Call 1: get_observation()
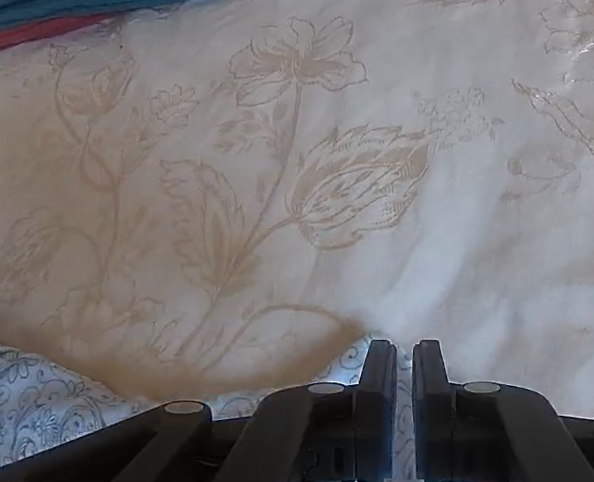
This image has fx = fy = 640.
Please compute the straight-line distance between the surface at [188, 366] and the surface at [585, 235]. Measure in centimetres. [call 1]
15.7 cm
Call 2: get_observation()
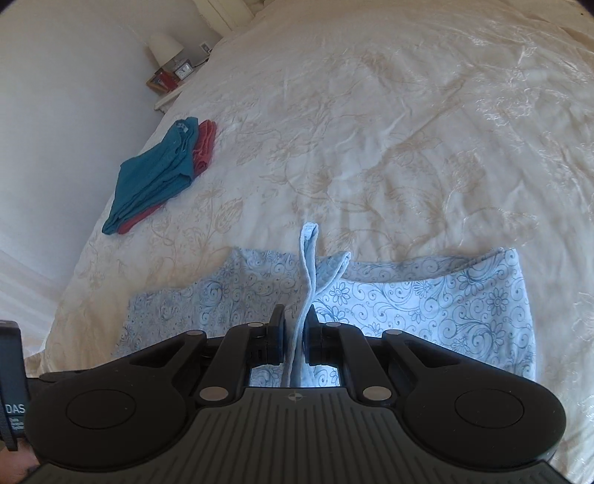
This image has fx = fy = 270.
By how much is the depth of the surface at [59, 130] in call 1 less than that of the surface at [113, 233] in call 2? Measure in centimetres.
25.1 cm
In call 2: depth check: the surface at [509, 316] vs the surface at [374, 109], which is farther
the surface at [374, 109]
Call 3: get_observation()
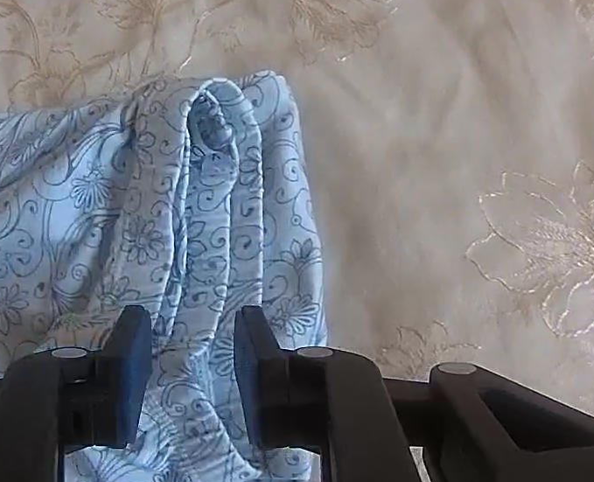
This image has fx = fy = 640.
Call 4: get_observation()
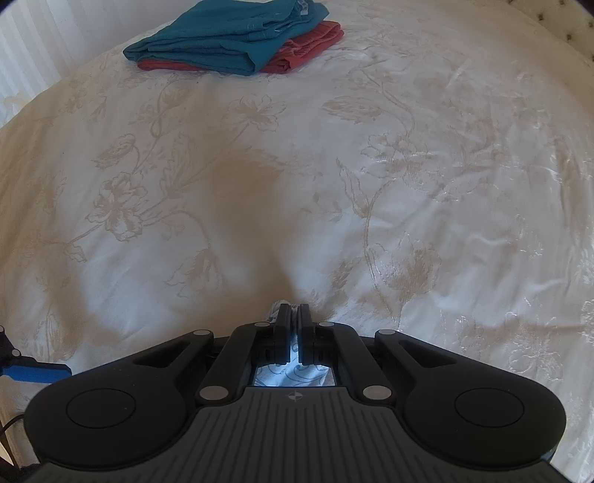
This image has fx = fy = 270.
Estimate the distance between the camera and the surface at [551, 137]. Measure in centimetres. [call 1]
23.7 cm
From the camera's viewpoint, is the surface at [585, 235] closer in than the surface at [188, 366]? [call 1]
yep
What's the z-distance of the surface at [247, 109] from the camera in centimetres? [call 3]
21.9 cm
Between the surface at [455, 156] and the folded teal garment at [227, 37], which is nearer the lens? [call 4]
the surface at [455, 156]
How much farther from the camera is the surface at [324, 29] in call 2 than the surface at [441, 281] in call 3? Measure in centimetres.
47.9 cm
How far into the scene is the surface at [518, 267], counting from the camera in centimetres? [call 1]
22.0 cm
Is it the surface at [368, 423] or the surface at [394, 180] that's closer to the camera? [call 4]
the surface at [368, 423]
